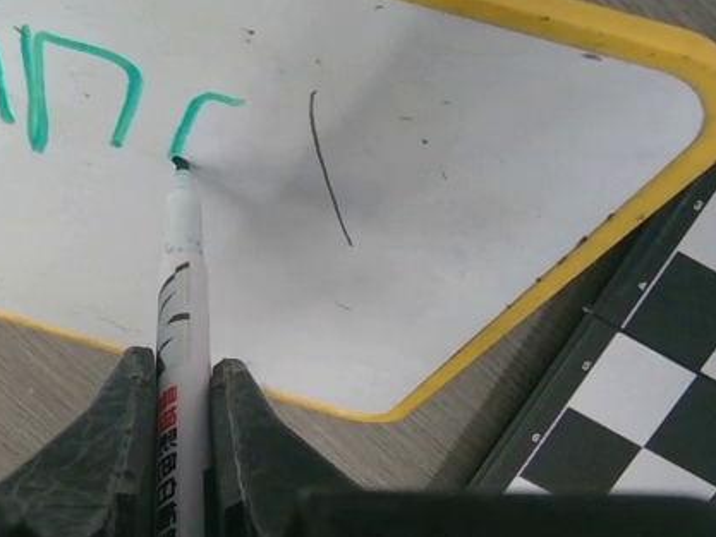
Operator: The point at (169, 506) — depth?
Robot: The distance between the lens and the point at (169, 506) is 10 cm.
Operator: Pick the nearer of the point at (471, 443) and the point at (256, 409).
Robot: Checking the point at (471, 443) against the point at (256, 409), the one with less depth is the point at (256, 409).
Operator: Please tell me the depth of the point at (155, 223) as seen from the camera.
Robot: The camera sees the point at (155, 223) at a depth of 20 cm.
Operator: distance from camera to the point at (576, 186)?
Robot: The point at (576, 186) sits 15 cm from the camera.
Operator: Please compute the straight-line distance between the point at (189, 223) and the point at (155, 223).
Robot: The vector from the point at (189, 223) to the point at (155, 223) has a length of 5 cm.
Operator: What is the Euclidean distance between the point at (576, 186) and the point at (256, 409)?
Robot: In the real scene, the point at (576, 186) and the point at (256, 409) are separated by 8 cm, point to point.
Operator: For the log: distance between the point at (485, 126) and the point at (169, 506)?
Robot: The distance of the point at (485, 126) from the point at (169, 506) is about 9 cm.
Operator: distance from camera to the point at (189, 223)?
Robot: The estimated depth of the point at (189, 223) from the camera is 15 cm.
